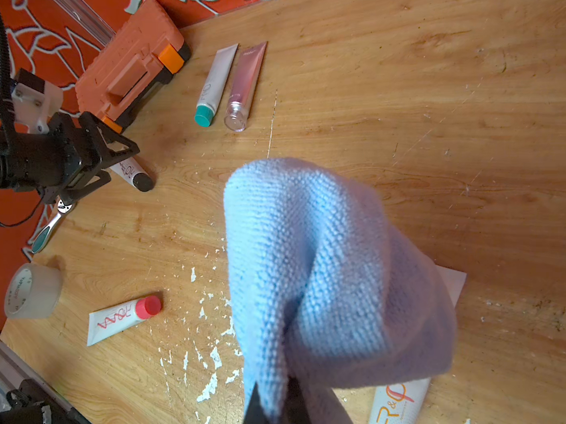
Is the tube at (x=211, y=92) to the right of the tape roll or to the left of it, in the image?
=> right
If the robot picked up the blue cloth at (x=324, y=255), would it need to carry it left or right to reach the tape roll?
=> left
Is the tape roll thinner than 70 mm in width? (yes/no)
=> no
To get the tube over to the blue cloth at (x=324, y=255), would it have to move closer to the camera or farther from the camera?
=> closer
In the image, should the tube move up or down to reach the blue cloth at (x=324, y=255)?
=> down
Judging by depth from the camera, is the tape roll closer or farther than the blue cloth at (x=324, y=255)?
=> farther
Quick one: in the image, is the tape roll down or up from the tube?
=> down
